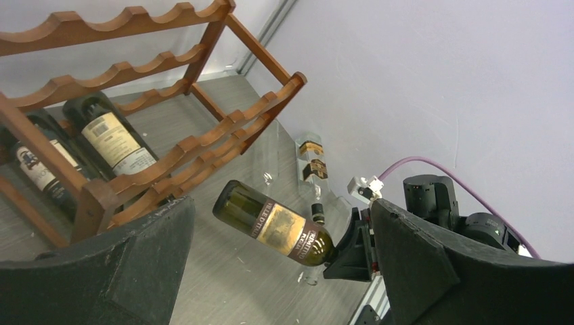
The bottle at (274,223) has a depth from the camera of 0.464 m.
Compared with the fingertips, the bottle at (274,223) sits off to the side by 0.017 m to the left.
